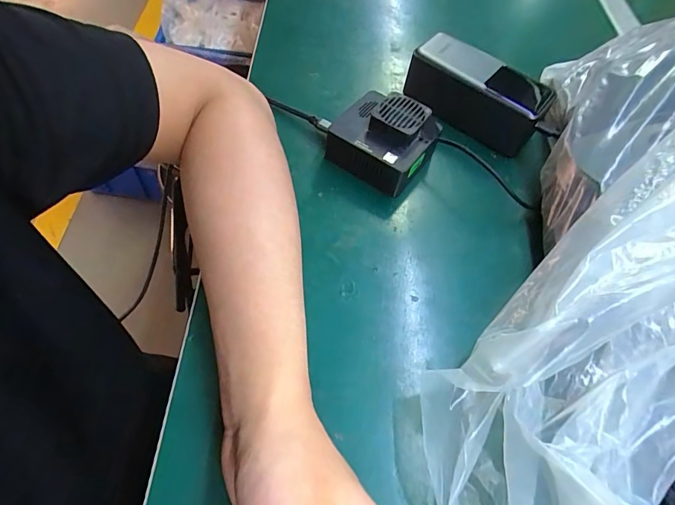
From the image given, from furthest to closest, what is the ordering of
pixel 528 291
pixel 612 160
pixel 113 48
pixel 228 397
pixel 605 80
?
pixel 605 80
pixel 612 160
pixel 528 291
pixel 113 48
pixel 228 397

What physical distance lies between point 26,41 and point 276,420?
0.733ft

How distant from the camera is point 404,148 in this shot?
34.4cm

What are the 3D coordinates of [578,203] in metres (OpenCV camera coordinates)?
(0.179, -0.036, 0.310)

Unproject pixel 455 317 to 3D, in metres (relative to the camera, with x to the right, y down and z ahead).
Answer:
(0.085, 0.047, 0.301)

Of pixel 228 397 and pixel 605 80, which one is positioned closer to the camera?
pixel 228 397

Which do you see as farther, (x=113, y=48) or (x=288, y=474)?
(x=113, y=48)

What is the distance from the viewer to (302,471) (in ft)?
0.583

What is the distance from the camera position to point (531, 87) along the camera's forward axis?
1.334ft

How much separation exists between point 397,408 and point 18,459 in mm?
223

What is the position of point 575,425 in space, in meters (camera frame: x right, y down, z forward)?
(0.127, 0.093, 0.222)

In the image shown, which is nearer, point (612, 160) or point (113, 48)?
point (113, 48)

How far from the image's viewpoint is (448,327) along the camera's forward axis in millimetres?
296

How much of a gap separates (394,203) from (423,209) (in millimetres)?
26

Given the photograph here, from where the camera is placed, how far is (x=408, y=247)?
33.3 centimetres

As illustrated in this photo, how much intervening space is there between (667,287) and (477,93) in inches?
9.26

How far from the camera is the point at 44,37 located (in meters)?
0.216

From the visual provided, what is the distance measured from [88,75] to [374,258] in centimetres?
21.5

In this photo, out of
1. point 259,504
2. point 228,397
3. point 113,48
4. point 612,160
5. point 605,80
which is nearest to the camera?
point 259,504

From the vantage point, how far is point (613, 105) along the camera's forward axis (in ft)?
1.116

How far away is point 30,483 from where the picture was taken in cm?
25.2

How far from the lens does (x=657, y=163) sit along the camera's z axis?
28.0 cm

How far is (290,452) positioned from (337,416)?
8.0 centimetres
